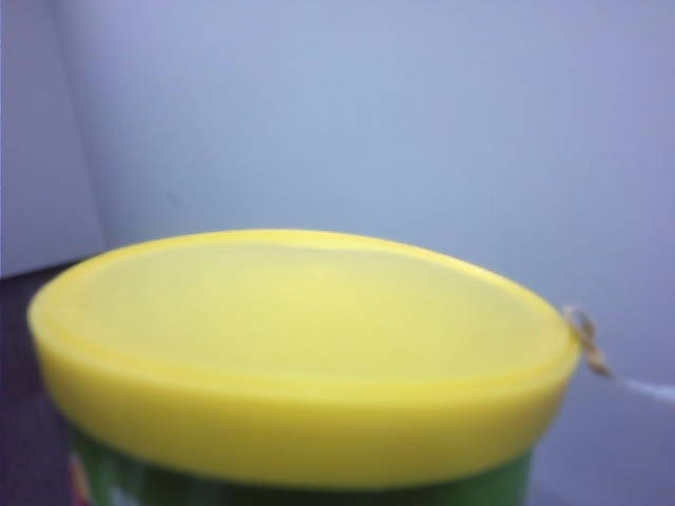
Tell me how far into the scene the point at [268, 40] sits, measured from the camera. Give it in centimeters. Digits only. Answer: 92.8
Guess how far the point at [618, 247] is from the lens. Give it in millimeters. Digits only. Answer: 502
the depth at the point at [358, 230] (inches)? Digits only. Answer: 33.4
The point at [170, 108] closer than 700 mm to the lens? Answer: No.
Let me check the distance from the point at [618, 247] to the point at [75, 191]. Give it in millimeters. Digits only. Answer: 2908
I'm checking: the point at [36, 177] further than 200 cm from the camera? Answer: Yes.
